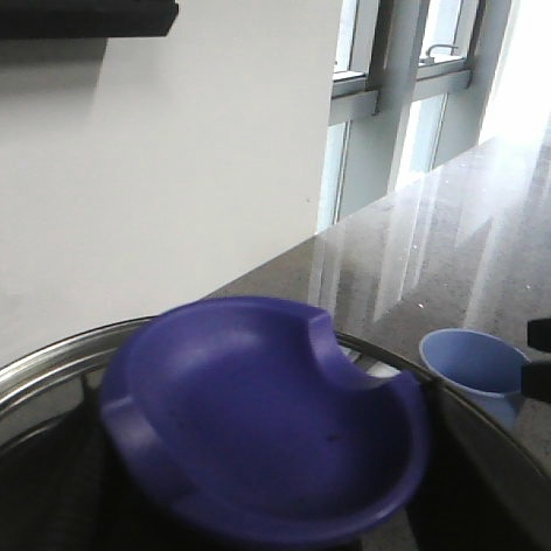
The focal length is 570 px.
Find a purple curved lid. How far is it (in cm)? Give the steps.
Pixel: (260, 426)
Opposite edges: (137, 332), (389, 515)
Span in pixels = √((389 − 137)² + (515 − 332)²) = 311 px
Real span ≈ 5.3 cm
Distance from the camera = focal length × real span ÷ span in pixels = 570 × 5.3 ÷ 311 = 9.7 cm
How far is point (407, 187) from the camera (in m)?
1.083
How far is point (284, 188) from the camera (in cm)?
74.6
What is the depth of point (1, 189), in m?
0.419
